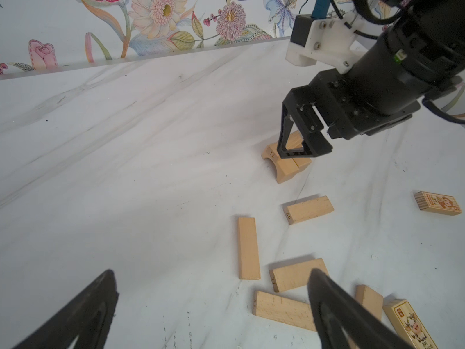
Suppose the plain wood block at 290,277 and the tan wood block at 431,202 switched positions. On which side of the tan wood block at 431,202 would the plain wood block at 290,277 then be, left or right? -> Right
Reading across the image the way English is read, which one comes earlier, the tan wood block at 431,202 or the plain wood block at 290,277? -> The plain wood block
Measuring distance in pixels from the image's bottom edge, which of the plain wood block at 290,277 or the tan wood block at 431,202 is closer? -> The plain wood block
